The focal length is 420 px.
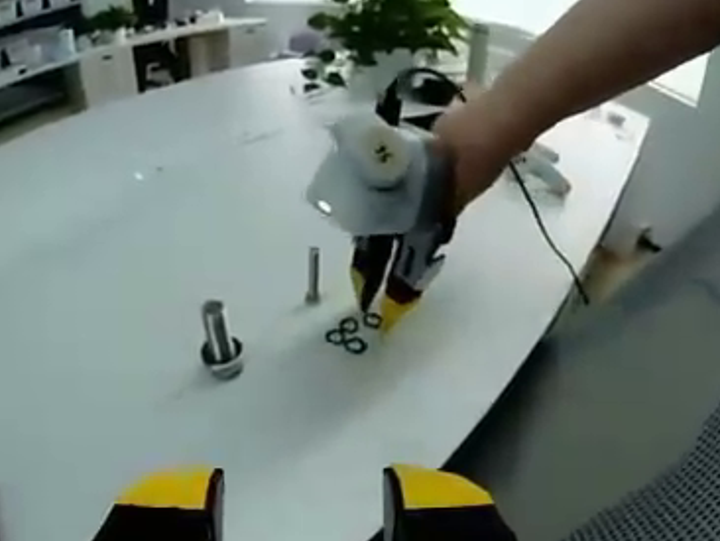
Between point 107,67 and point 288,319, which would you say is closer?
point 288,319

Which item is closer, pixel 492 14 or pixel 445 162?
pixel 445 162

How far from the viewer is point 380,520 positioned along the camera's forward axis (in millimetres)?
245

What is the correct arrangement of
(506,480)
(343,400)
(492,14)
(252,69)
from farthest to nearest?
(492,14) → (252,69) → (343,400) → (506,480)

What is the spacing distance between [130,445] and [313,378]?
158 millimetres

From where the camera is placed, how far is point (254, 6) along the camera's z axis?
354.5cm

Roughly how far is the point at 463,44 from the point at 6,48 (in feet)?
16.32

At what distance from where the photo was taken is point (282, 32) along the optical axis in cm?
349.7

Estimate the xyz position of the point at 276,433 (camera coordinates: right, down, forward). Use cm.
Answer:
(-6.0, 12.2, 28.9)

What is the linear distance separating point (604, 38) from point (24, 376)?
0.54 m

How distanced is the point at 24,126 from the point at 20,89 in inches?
30.13

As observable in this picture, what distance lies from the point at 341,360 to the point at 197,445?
139mm

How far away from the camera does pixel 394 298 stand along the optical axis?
348mm

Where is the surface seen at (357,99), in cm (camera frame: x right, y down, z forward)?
(0.3, -42.4, 97.5)

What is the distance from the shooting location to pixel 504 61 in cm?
143.7

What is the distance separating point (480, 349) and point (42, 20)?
5.50 metres

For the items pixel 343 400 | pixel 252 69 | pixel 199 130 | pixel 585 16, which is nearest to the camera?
pixel 585 16

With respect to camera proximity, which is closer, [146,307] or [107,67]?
[146,307]

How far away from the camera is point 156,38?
2598 mm

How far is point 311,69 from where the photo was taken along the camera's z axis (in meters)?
0.93

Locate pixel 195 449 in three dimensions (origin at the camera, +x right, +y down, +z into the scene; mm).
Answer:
(-118, 133, 269)

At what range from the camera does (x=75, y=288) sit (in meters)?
0.38

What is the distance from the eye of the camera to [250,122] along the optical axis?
80.3 cm
